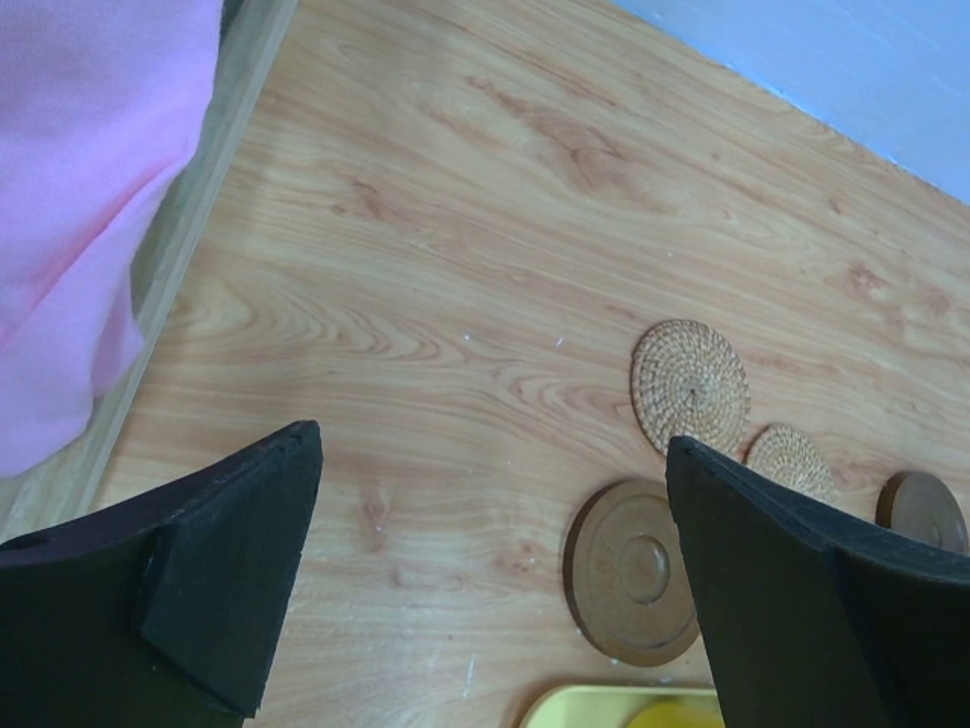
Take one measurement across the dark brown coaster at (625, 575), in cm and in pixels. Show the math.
Real size ≈ 10.5 cm
Edges: (605, 489), (644, 665)
Size in pixels = √((644 − 605)² + (665 − 489)²) = 180 px
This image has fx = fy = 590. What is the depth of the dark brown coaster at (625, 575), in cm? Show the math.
Depth = focal length × real size / size in pixels = 590 × 10.5 / 180 = 34.4 cm
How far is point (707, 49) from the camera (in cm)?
50.4
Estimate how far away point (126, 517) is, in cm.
8.5
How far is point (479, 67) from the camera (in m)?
0.398
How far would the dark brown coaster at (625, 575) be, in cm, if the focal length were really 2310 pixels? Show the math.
Depth = focal length × real size / size in pixels = 2310 × 10.5 / 180 = 134.8 cm
